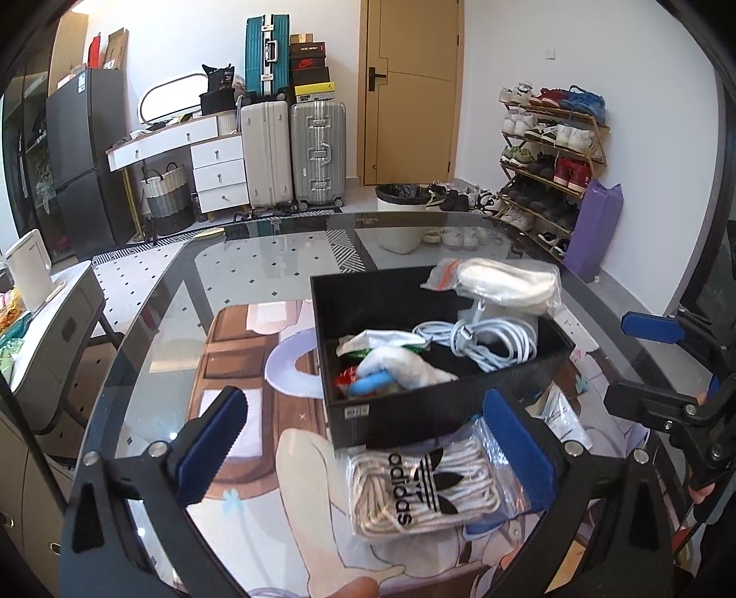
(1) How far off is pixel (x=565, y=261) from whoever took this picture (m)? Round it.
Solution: 1.2
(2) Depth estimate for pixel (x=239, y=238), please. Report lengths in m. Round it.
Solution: 0.5
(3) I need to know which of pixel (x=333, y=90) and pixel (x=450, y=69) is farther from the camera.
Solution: pixel (x=450, y=69)
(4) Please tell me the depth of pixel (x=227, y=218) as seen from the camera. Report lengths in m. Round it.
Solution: 1.7
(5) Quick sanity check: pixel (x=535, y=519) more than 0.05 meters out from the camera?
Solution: Yes.
